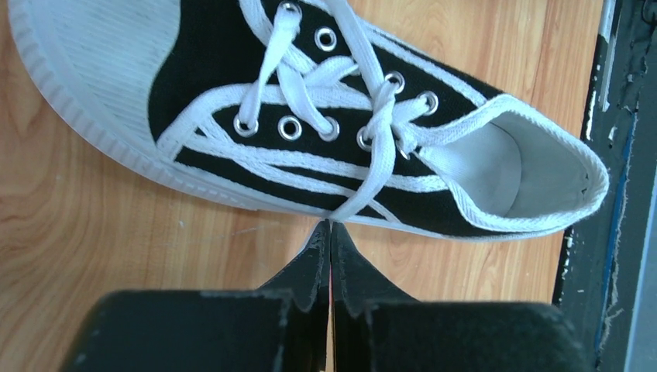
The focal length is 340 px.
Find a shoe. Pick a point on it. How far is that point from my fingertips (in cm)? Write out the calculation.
Where the fingertips would meet: at (331, 228), depth ≈ 14.9 cm
Shoe: at (259, 101), depth ≈ 11.3 cm
Ahead = object depth - fingertip depth = 11.3 - 14.9 = -3.6 cm
Right of the fingertips ≈ -2.4 cm
Down from the fingertips ≈ -4.7 cm
Total distance = √(ahead² + right² + down²) = √((-3.6)² + (-2.4)² + (-4.7)²) = 6.4 cm
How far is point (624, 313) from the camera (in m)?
0.327
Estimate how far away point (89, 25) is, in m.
0.103
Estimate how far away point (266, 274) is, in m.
0.176
